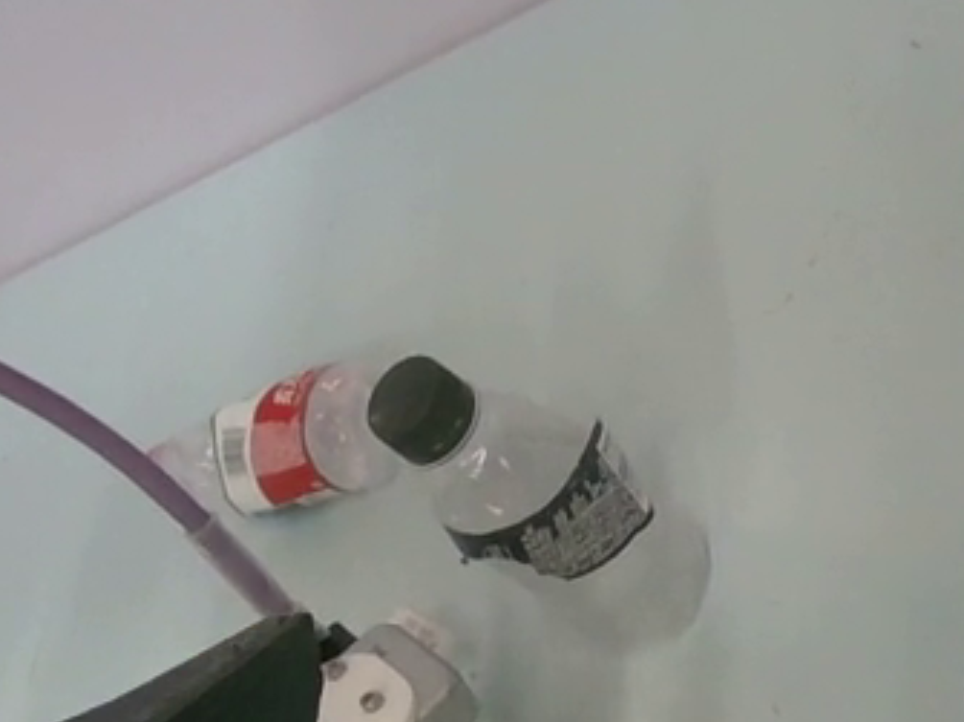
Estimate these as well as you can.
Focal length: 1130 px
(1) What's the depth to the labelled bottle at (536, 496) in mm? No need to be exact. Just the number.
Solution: 357
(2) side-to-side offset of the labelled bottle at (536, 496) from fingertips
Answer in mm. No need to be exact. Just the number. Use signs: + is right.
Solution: -34
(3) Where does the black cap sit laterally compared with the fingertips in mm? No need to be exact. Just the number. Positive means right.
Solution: -66
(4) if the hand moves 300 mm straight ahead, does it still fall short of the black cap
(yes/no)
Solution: No.
